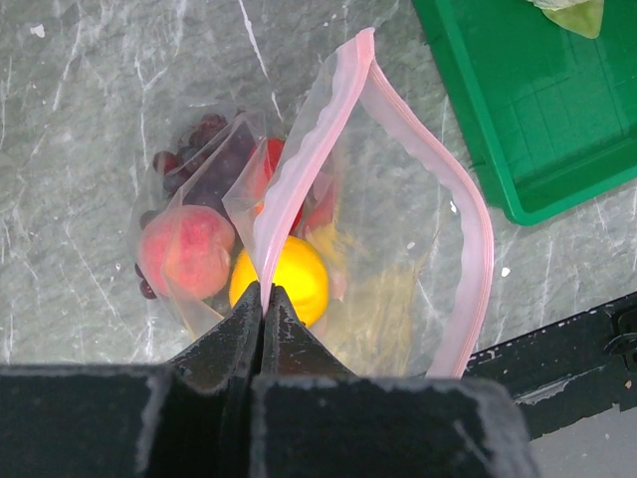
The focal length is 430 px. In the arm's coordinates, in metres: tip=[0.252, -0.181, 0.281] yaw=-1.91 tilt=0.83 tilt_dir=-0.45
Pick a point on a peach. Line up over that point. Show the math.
Peach: pixel (186, 244)
Going straight down, the gripper lands at: (246, 242)
Error right in the image ~ -0.046 m
Error up in the image ~ 0.005 m
Image right, in the arm's axes = (cos(yaw), sin(yaw)) = (cos(-1.91), sin(-1.91)) = (-0.333, -0.943)
Image up, in the arm's axes = (-sin(yaw), cos(yaw)) = (0.943, -0.333)
Move = error right * image right + error up * image up = -0.046 * (-0.333, -0.943) + 0.005 * (0.943, -0.333) = (0.020, 0.042) m
New position = tip + move = (0.252, -0.181) + (0.020, 0.042) = (0.272, -0.139) m
Distance to move = sqrt(0.020**2 + 0.042**2) = 0.047 m
Already lined up (within 0.02 m)? 0.047 >= 0.02, so no
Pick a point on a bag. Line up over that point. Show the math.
Bag: pixel (391, 209)
Going straight down, the gripper lands at: (246, 242)
Error right in the image ~ 0.143 m
Error up in the image ~ 0.033 m
Image right, in the arm's axes = (cos(yaw), sin(yaw)) = (cos(-1.91), sin(-1.91)) = (-0.333, -0.943)
Image up, in the arm's axes = (-sin(yaw), cos(yaw)) = (0.943, -0.333)
Move = error right * image right + error up * image up = 0.143 * (-0.333, -0.943) + 0.033 * (0.943, -0.333) = (-0.017, -0.146) m
New position = tip + move = (0.252, -0.181) + (-0.017, -0.146) = (0.235, -0.327) m
Distance to move = sqrt((-0.017)**2 + (-0.146)**2) = 0.147 m
Already lined up (within 0.02 m)? 0.147 >= 0.02, so no
